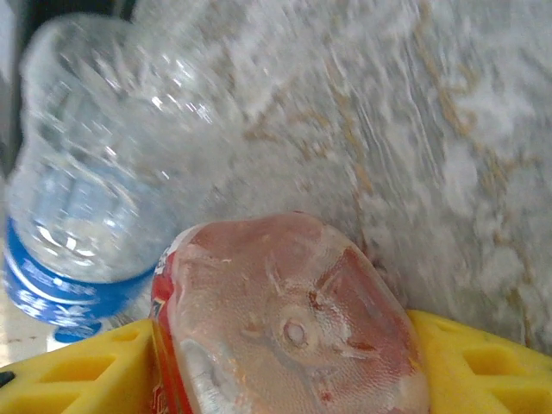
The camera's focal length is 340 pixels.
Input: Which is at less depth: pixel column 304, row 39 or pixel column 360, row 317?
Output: Pixel column 360, row 317
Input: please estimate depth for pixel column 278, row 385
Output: 6.6 centimetres
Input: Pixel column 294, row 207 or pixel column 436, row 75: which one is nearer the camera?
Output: Pixel column 436, row 75
